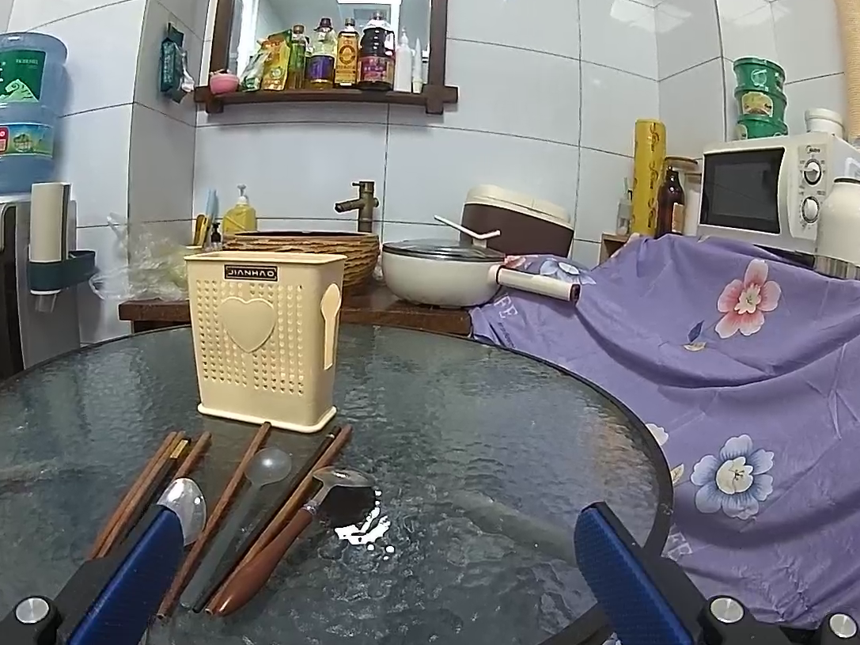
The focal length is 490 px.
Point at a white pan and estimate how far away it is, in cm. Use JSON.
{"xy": [422, 270], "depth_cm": 99.8}
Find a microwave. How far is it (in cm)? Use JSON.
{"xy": [764, 188], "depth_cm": 72.8}
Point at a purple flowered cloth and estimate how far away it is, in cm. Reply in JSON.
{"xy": [690, 328], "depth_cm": 81.4}
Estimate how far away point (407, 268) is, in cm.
101.7
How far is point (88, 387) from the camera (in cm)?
51.7
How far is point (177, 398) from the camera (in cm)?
50.4
